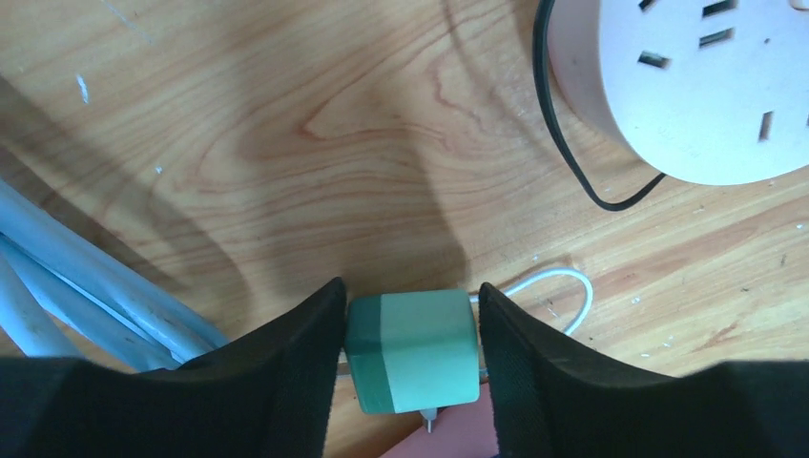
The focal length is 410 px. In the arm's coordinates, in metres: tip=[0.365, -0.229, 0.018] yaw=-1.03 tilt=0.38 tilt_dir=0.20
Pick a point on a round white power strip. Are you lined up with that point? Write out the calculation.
Round white power strip: pixel (681, 72)
Spot straight below the gripper: (409, 284)
Offset right in the picture ≈ 0.060 m
Offset up in the picture ≈ 0.076 m
Picture right, in the arm's axes = (cos(yaw), sin(yaw)) = (cos(-1.03), sin(-1.03)) = (0.515, -0.857)
Picture up, in the arm's axes = (-sin(yaw), cos(yaw)) = (0.857, 0.515)
Move = offset right × picture right + offset up × picture up = 0.060 × (0.515, -0.857) + 0.076 × (0.857, 0.515) = (0.096, -0.012) m
Goal = tip + move = (0.365, -0.229) + (0.096, -0.012) = (0.461, -0.241) m
Distance to move = √(0.096² + (-0.012)²) = 0.097 m
Lined up (within 0.02 m)? 0.097 ≥ 0.02, so no
